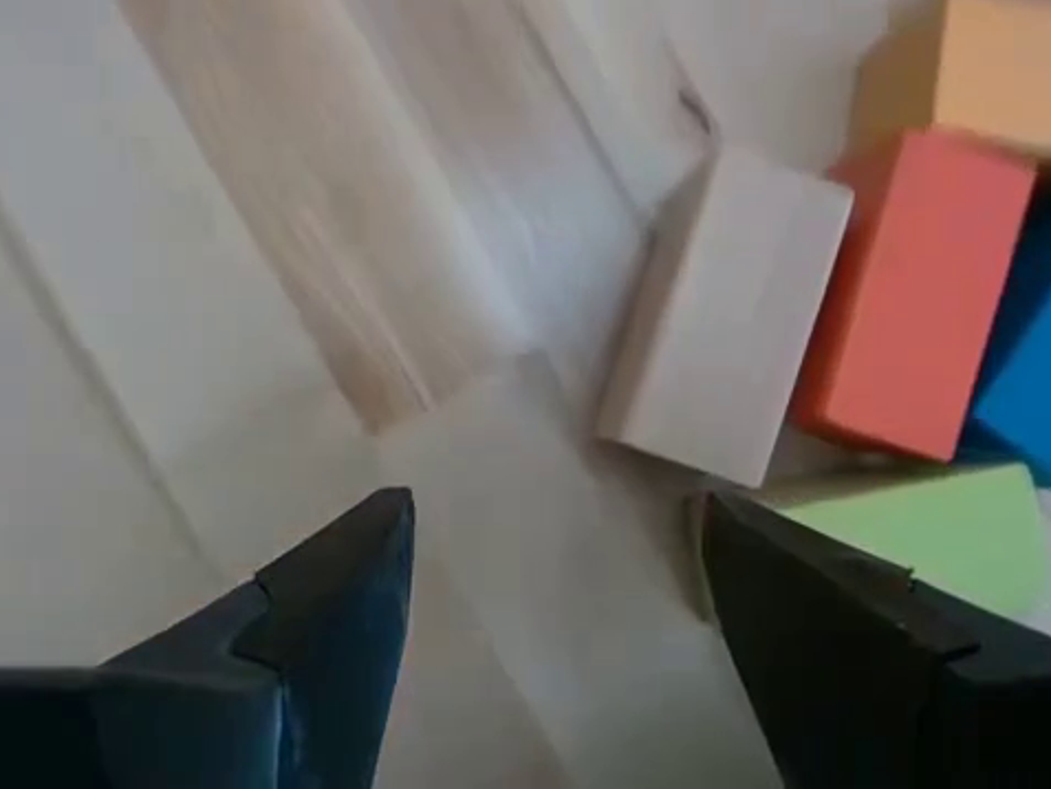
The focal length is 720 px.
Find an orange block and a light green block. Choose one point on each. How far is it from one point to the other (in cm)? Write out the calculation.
Orange block: at (941, 192), depth: about 13.7 cm
Light green block: at (952, 521), depth: about 13.8 cm
Offset in the image plane: about 6.4 cm
Depth offset = 13.8 - 13.7 = 0.1 cm
Straight-line distance = sqrt(offset in the image plane^2 + depth offset^2) = sqrt(6.4^2 + 0.1^2) = 6.4 cm
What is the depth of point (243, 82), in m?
0.16
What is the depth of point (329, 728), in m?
0.07
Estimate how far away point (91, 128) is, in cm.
15.8
